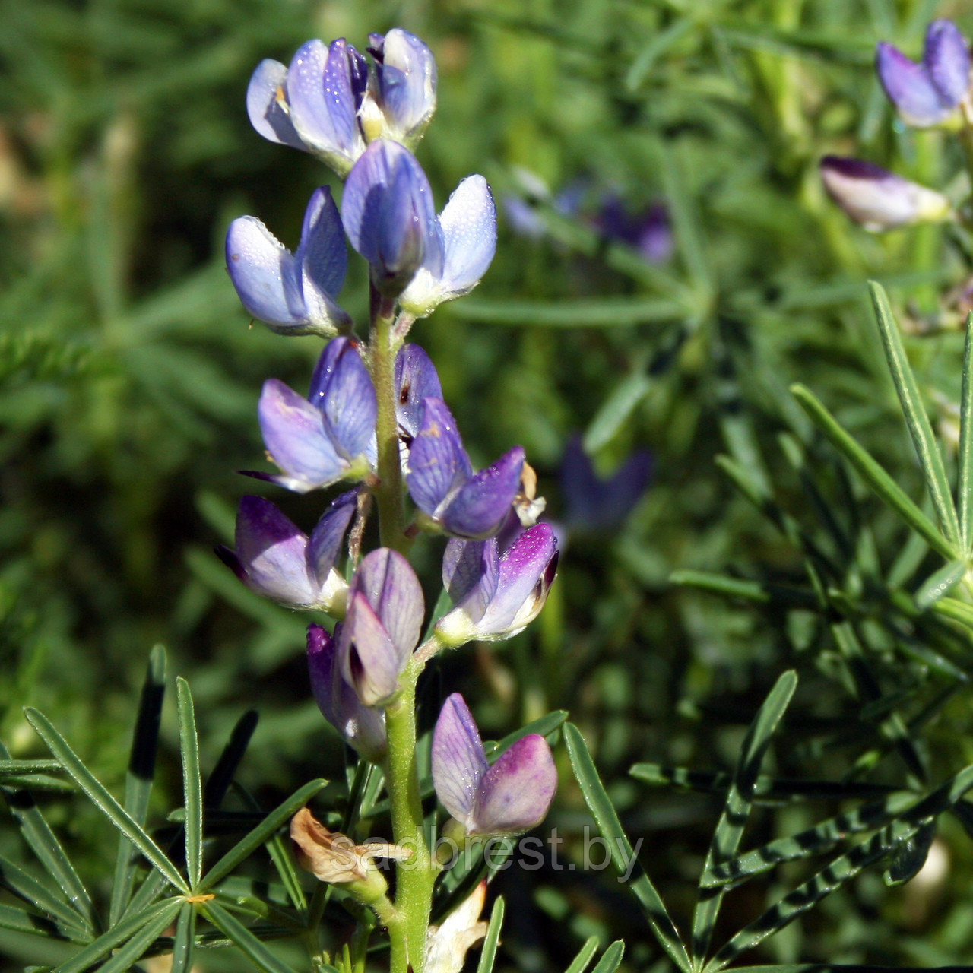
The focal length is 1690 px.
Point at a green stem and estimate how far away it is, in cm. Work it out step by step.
Pixel: (386, 424)
Opposite edges: (372, 288), (394, 549)
Apparent size = sqrt((394 - 372)^2 + (549 - 288)^2) = 262 px
Physical size: about 2.2 cm
Distance = focal length * physical size / apparent size = 1690 * 2.2 / 262 = 14.2 cm
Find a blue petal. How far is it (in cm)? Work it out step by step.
Pixel: (457, 759)
Opposite edges: (454, 693), (461, 823)
Apparent size = sqrt((461 - 454)^2 + (823 - 693)^2) = 130 px
Physical size: about 1.1 cm
Distance = focal length * physical size / apparent size = 1690 * 1.1 / 130 = 14.3 cm
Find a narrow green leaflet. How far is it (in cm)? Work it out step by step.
Pixel: (739, 808)
Opposite edges: (695, 959), (788, 670)
Apparent size = sqrt((788 - 695)^2 + (959 - 670)^2) = 304 px
Physical size: about 2.8 cm
Distance = focal length * physical size / apparent size = 1690 * 2.8 / 304 = 15.6 cm
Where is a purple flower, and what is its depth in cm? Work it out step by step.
Pixel: (379, 625)
Opposite edges: (368, 705), (389, 549)
Apparent size = sqrt((389 - 368)^2 + (705 - 549)^2) = 157 px
Physical size: about 1.3 cm
Distance = focal length * physical size / apparent size = 1690 * 1.3 / 157 = 14.0 cm
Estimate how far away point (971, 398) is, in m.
0.15
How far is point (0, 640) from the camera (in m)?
0.19
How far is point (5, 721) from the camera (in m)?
0.19
